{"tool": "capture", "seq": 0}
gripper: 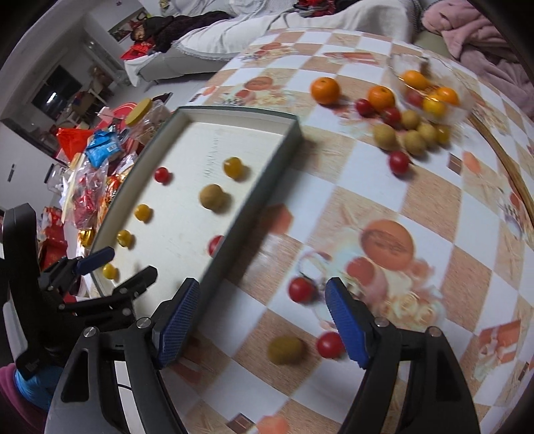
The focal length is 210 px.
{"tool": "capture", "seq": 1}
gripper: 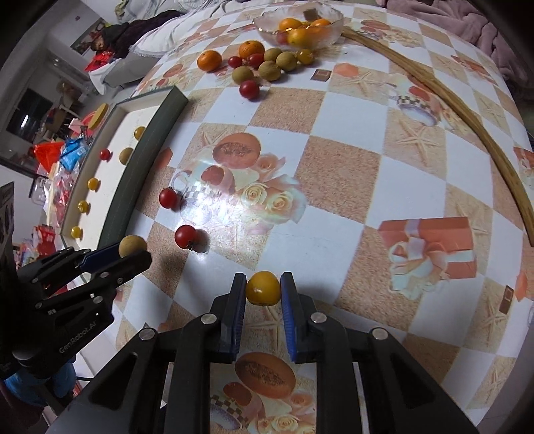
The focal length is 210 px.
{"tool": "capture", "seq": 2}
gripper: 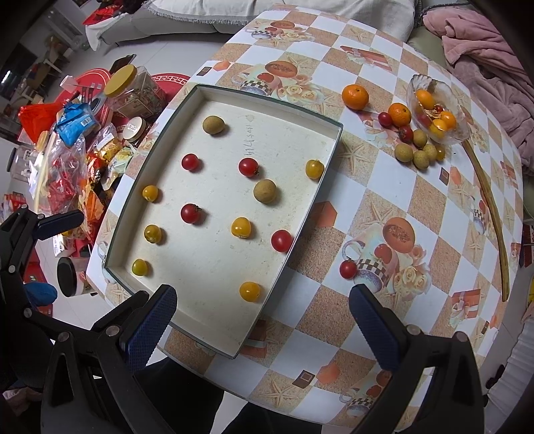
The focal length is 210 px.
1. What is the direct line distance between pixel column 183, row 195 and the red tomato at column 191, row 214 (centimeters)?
about 4.2 cm
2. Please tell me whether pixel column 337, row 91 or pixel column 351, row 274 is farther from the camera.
pixel column 337, row 91
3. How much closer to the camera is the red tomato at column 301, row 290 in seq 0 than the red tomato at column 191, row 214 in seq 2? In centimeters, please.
7.2 cm
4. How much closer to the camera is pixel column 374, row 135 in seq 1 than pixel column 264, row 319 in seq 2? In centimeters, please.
7.6 cm
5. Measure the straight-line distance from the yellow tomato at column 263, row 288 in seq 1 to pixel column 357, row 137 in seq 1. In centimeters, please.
about 14.6 cm
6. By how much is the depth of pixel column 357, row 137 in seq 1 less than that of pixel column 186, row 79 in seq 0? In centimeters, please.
141.6 cm
